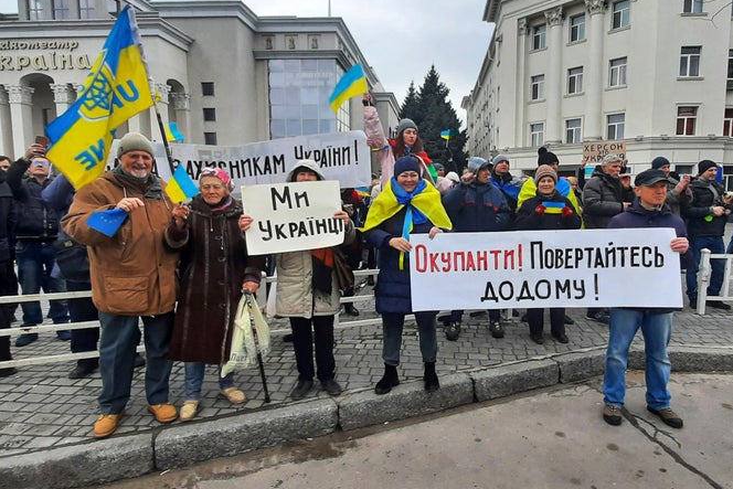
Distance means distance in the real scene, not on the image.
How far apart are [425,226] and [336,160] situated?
1.93 m

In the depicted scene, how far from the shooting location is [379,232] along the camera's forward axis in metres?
3.93

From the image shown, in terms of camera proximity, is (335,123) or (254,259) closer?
(254,259)

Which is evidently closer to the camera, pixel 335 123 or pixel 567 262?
pixel 567 262

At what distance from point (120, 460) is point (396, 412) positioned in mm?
2154

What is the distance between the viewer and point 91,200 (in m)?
3.26

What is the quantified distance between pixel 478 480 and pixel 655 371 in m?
1.86

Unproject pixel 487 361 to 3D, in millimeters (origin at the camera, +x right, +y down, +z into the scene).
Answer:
(1251, 1212, 4742)

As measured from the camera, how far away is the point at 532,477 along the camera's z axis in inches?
124

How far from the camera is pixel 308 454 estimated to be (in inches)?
138

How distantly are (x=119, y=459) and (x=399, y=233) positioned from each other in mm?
2713

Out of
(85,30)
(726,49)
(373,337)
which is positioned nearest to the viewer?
(373,337)

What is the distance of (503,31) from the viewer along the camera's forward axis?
36.1 m

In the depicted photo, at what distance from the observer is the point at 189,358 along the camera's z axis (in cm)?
363

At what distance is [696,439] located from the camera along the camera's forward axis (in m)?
3.57

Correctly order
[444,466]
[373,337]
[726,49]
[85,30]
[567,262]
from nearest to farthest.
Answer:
[444,466]
[567,262]
[373,337]
[726,49]
[85,30]

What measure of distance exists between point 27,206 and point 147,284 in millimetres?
3248

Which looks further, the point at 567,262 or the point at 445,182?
the point at 445,182

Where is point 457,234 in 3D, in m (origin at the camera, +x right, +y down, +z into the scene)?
(0.80, -0.09, 4.00)

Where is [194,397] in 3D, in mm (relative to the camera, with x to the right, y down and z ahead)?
(-1441, 1287, 3813)

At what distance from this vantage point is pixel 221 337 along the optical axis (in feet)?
12.1

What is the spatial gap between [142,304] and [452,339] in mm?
3425

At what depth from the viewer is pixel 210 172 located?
12.1ft
